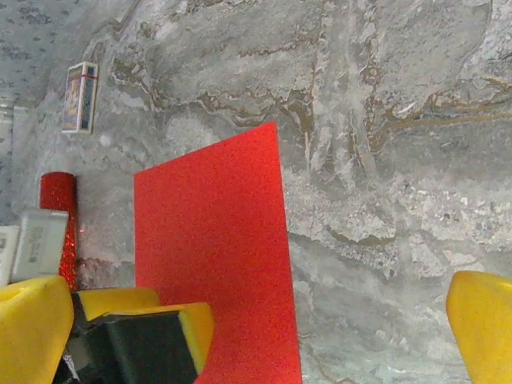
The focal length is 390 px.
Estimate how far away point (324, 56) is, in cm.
22.9
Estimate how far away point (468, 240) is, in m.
0.163
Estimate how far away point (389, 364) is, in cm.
18.2
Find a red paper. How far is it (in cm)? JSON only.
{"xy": [211, 230], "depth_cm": 28.9}
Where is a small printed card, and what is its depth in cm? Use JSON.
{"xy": [78, 115], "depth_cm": 46.9}
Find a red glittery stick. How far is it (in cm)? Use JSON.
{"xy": [58, 186], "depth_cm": 47.6}
